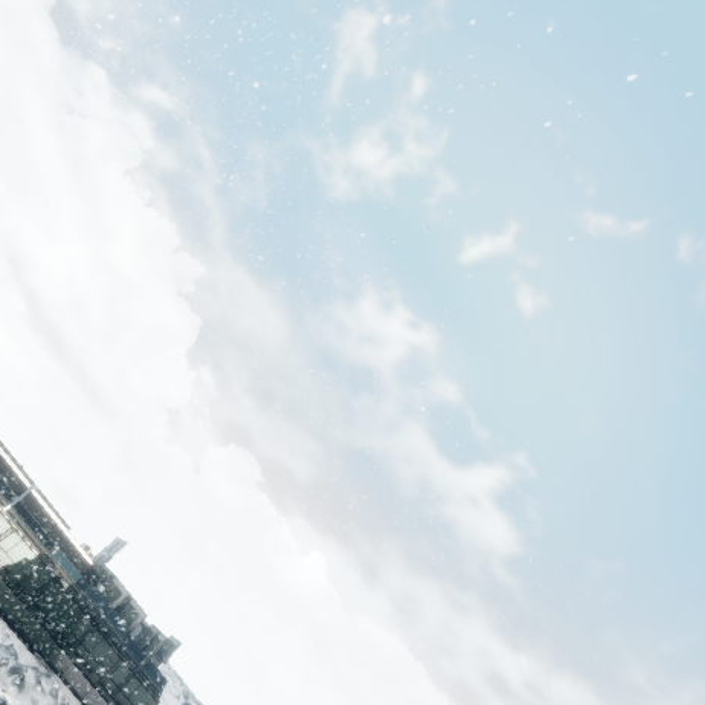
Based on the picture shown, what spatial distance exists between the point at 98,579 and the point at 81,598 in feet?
11.5

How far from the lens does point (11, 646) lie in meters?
22.5

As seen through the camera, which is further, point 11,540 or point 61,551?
point 61,551

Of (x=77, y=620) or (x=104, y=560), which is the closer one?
(x=77, y=620)

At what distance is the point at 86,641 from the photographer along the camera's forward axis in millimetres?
26855

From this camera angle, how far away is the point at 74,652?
2644cm

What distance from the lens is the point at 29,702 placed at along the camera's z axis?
841 inches

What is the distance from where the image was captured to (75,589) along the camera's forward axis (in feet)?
90.0

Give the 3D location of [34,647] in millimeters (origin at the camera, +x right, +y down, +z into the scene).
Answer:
(-17012, 15620, 25443)

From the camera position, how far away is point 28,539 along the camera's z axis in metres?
26.4

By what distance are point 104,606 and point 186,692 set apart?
111 ft

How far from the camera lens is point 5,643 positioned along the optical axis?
2312 cm

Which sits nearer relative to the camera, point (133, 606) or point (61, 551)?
point (61, 551)

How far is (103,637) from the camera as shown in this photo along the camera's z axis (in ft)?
89.8

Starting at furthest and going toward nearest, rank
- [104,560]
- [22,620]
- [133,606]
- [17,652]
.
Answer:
[104,560], [133,606], [22,620], [17,652]

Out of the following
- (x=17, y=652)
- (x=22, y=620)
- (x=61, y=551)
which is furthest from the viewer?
(x=61, y=551)

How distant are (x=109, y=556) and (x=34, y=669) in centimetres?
1119

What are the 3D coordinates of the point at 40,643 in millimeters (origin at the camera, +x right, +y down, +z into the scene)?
(-16810, 15489, 25637)

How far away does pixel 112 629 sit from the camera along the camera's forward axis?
27447 mm

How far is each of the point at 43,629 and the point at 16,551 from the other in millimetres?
4426

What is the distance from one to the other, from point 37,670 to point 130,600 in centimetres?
765

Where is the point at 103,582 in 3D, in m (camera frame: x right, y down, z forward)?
(-15.48, 14.05, 29.55)

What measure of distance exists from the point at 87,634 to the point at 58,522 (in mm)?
6797
